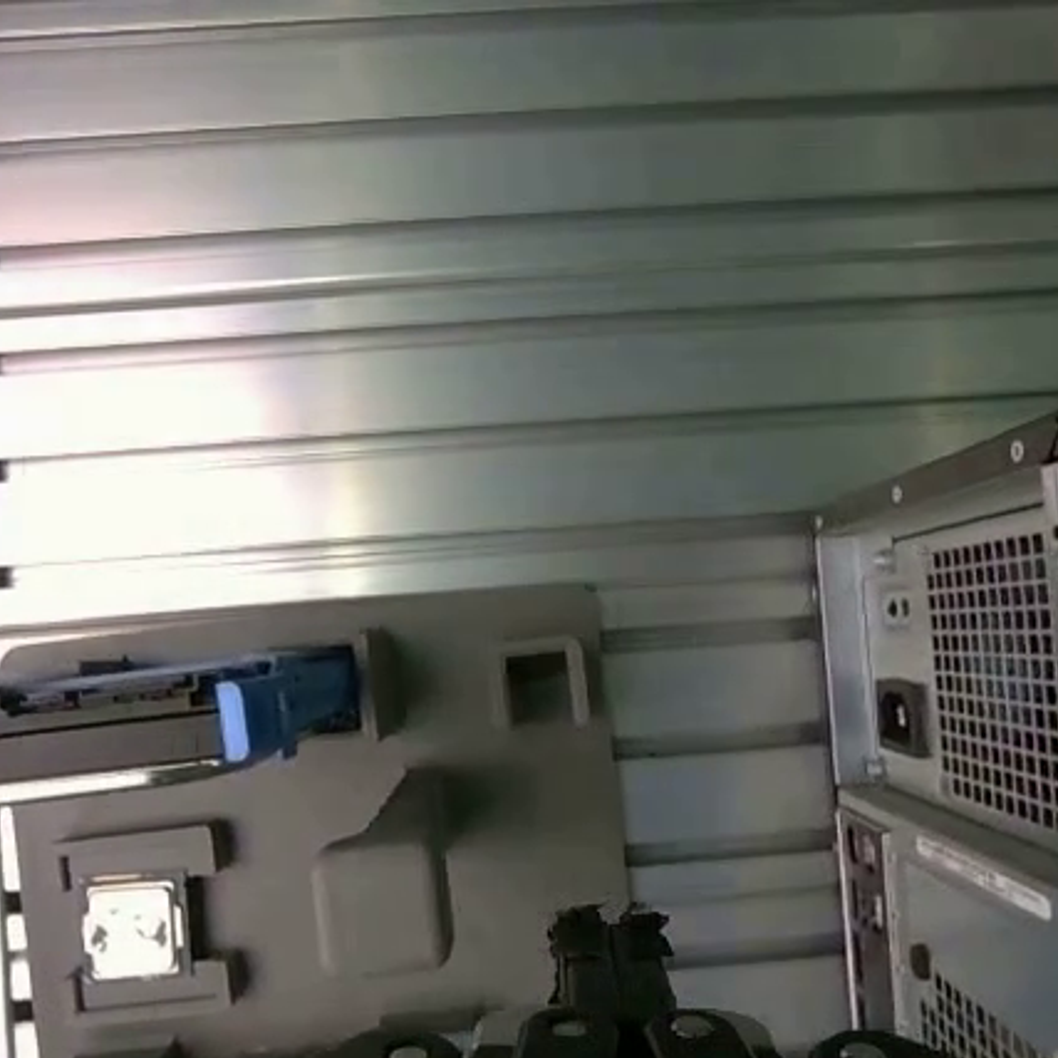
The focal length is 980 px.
Let me know the depth of the disk located at 95,719.
~20.6 cm
Does the small chip located at 132,925 surpass 7 cm in width? Reply YES or NO.
NO
From where this photo was taken, how far away is the flat grey fixture plate located at 467,821?
~35.4 cm
In three-dimensional space, how far apart are the disk located at 95,719 and the small chip located at 132,925?
~16.1 cm
Find the distance between the small chip located at 132,925 and the camera.
~33.5 cm
